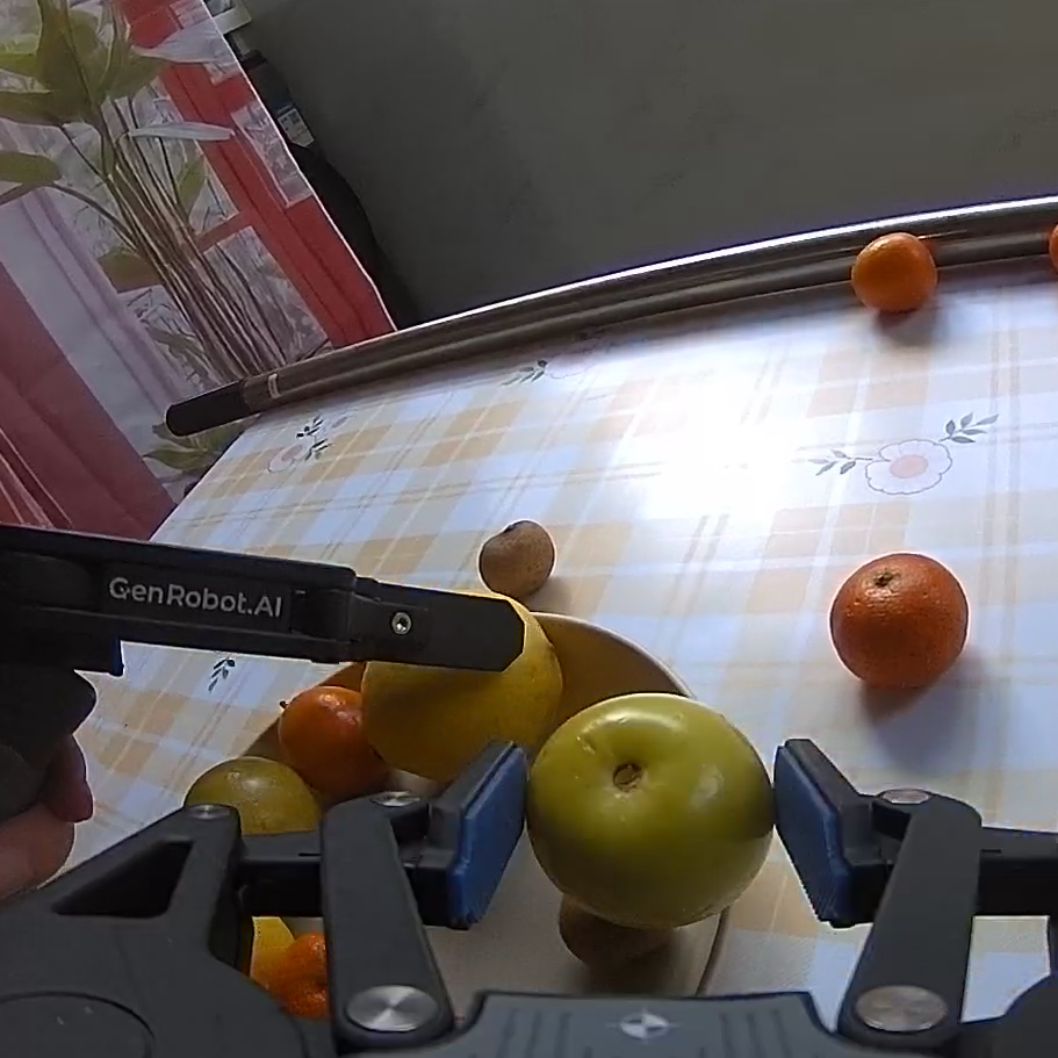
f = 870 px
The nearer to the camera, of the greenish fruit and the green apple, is the green apple.
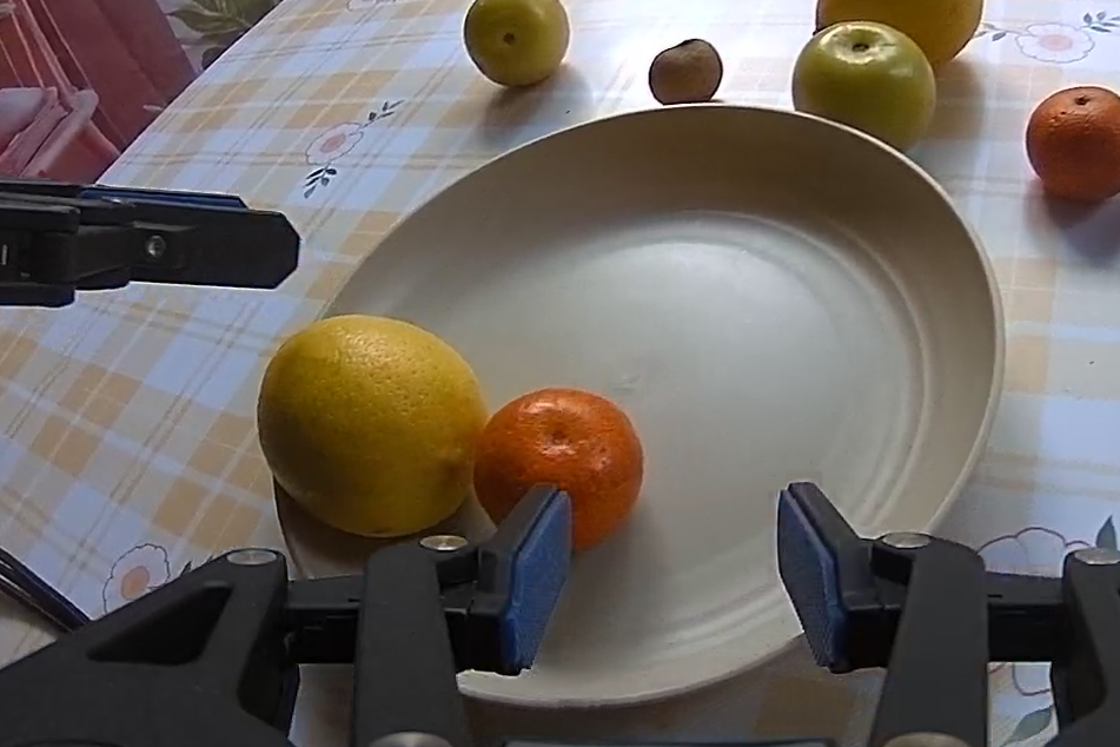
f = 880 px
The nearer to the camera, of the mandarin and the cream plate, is the mandarin.
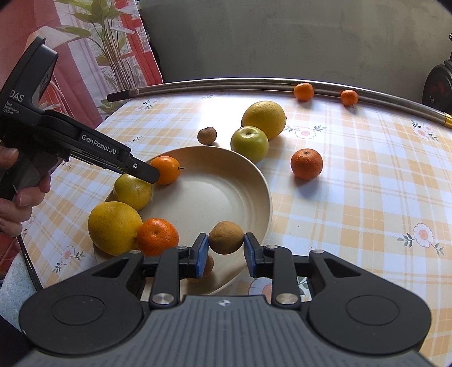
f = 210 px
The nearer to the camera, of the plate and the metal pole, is the plate.
